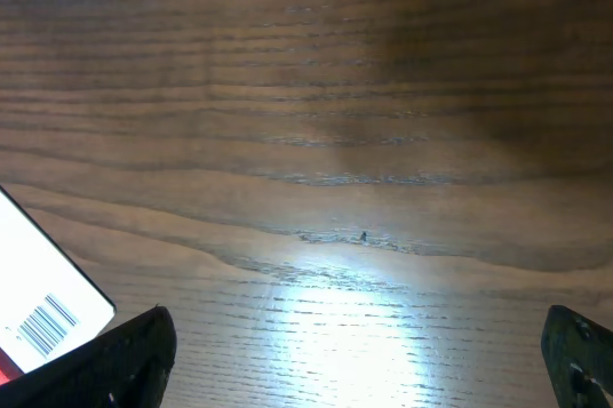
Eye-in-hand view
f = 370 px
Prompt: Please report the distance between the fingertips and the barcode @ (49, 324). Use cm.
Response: ~19.8 cm

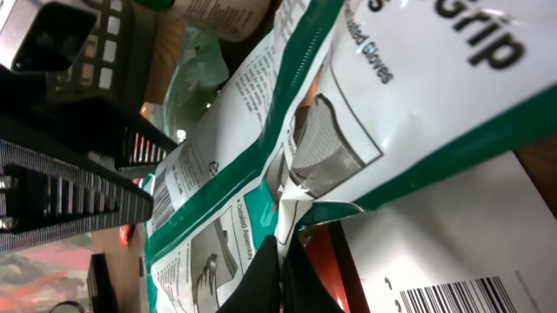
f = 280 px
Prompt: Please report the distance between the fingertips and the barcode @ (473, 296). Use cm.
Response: ~6.7 cm

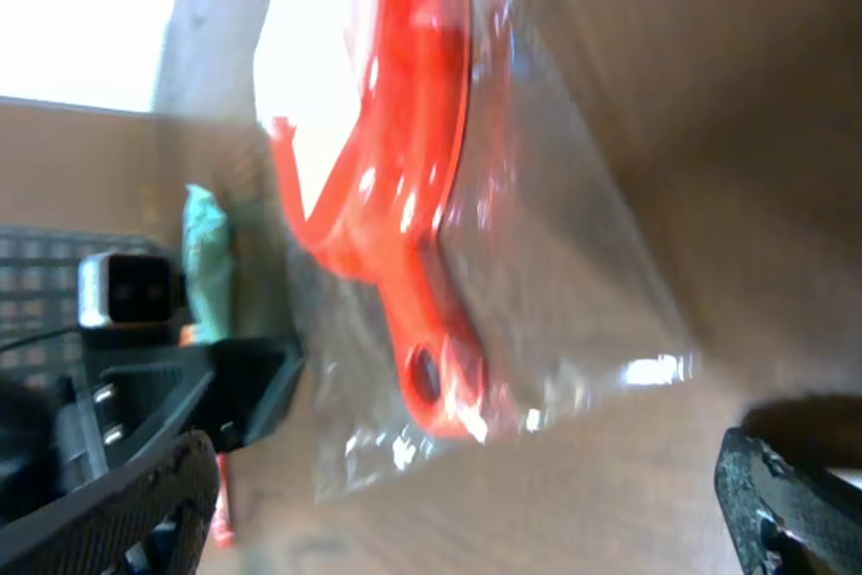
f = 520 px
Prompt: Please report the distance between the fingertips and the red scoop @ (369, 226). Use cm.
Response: ~10.7 cm

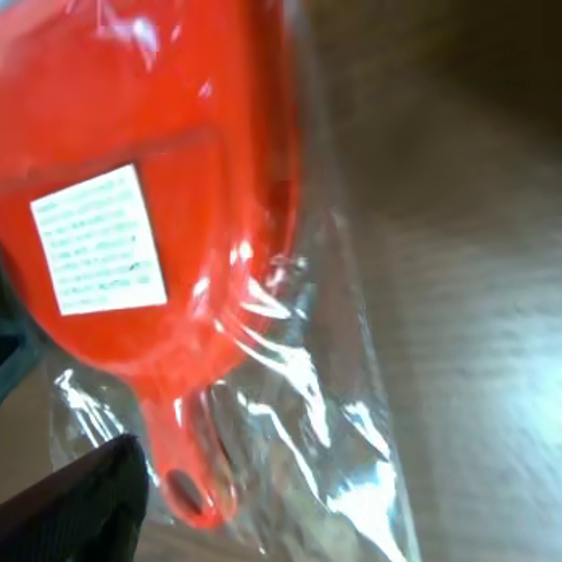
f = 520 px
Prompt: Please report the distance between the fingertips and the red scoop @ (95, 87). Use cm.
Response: ~13.2 cm

